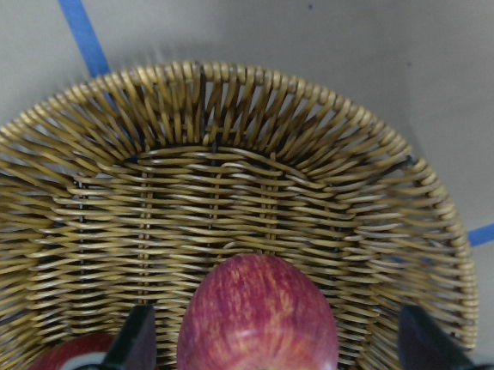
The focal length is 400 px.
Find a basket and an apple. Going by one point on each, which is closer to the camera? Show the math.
Basket: at (101, 203), depth ~ 19.8 cm
Apple: at (259, 329), depth ~ 16.1 cm
Comparison: 16.1 < 19.8
Closer: apple
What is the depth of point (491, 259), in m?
0.23
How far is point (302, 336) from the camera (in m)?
0.16
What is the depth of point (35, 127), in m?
0.16
